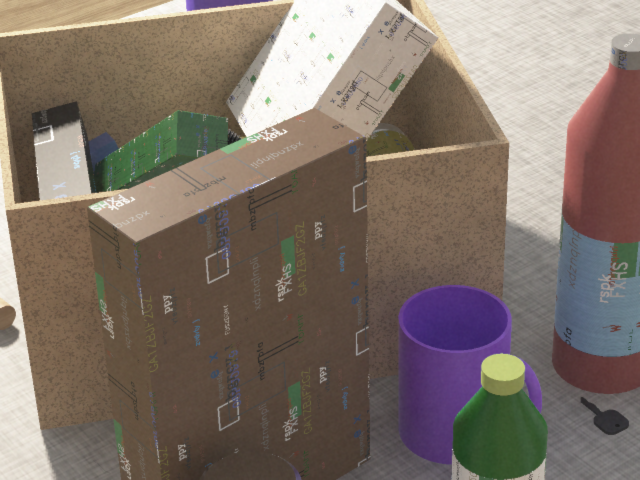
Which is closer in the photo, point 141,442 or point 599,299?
point 141,442

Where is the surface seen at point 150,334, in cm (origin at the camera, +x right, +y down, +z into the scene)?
(-11.4, 6.4, 111.5)

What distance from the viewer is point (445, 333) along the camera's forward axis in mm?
1371

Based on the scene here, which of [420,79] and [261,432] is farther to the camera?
[420,79]

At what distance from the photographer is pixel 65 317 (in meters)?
1.329

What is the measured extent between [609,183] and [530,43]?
0.670 meters

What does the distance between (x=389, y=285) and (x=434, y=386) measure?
117 millimetres

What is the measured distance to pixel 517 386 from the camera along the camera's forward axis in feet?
3.750

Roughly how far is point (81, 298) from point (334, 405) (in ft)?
0.725

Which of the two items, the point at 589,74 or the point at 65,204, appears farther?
the point at 589,74

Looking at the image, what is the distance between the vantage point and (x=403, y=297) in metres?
1.389

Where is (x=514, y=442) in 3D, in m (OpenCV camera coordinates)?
(0.135, 0.141, 1.152)

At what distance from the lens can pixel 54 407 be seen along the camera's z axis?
4.515ft

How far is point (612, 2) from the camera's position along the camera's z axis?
6.614 feet

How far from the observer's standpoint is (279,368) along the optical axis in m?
1.220

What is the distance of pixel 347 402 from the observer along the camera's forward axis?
50.85 inches

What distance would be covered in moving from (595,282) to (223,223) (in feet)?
1.220

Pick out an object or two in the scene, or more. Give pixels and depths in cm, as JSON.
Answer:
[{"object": "key", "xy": [607, 419], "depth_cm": 137.4}]
